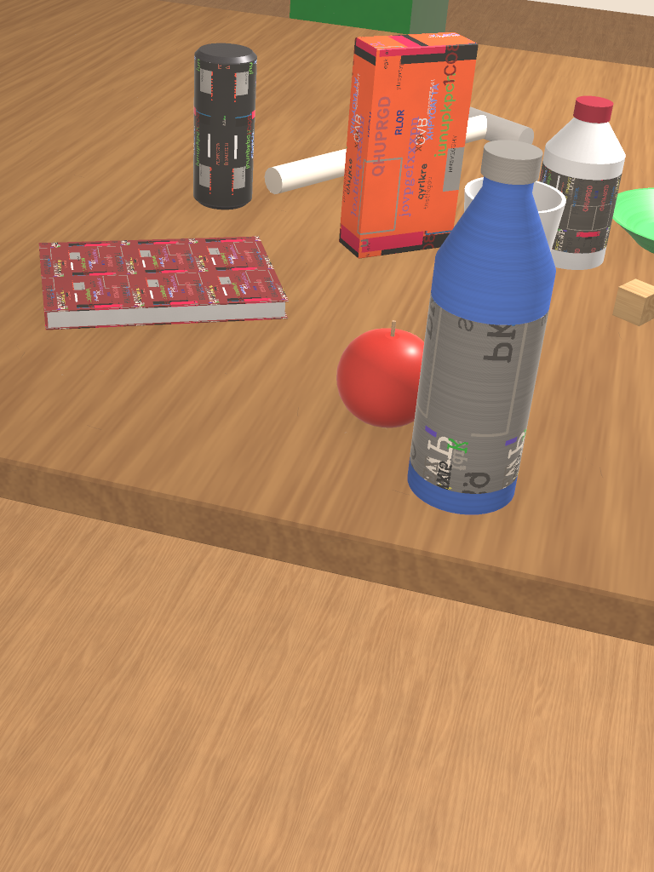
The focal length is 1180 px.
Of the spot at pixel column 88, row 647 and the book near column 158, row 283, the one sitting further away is the spot at pixel column 88, row 647.
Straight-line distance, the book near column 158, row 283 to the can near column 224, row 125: 199 millimetres.
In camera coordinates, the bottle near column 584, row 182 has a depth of 947 millimetres.
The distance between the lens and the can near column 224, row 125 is 1002 millimetres.
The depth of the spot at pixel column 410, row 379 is 719 millimetres.
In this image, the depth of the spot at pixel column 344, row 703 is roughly 1485 millimetres.
